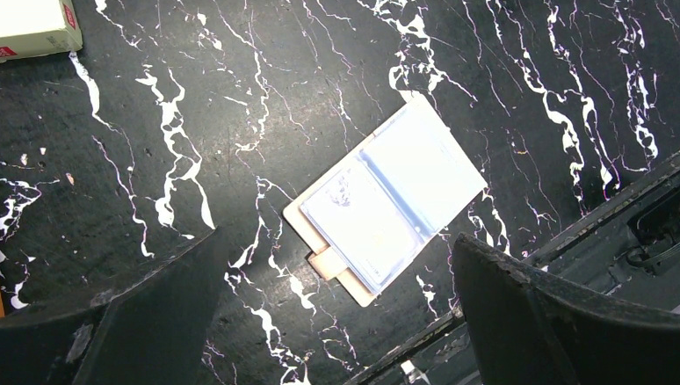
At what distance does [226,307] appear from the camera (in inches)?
11.01

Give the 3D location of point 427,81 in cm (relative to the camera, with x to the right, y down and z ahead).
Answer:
(7.9, -10.0, 33.9)

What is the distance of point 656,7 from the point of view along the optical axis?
1.426ft

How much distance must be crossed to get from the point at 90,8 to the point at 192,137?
0.365 feet

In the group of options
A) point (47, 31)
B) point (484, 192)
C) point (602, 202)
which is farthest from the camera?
point (602, 202)

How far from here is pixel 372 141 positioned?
31.2cm

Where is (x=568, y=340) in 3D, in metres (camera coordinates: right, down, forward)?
(0.044, 0.029, 0.073)

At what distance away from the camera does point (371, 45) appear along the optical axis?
12.77 inches

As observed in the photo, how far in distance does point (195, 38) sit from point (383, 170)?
0.18 m

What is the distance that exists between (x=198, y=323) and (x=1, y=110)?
234 millimetres

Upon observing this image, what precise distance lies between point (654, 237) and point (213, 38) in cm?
48.5

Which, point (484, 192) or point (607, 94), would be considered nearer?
point (484, 192)

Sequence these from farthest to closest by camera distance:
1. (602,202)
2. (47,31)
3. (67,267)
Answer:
(602,202)
(67,267)
(47,31)

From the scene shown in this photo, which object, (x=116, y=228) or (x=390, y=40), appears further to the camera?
(x=390, y=40)

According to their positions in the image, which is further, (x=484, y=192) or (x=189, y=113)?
(x=484, y=192)

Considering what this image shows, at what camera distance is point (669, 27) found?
0.44m

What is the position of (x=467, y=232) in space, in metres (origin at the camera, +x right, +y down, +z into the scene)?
(0.117, 0.036, 0.345)

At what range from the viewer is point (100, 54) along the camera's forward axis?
0.863ft

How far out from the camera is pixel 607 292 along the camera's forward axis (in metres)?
0.39

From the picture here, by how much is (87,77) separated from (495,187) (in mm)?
343

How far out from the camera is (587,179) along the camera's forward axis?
1.281ft

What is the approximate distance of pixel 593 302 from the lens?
79 mm

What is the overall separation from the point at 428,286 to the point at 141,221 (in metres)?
0.23
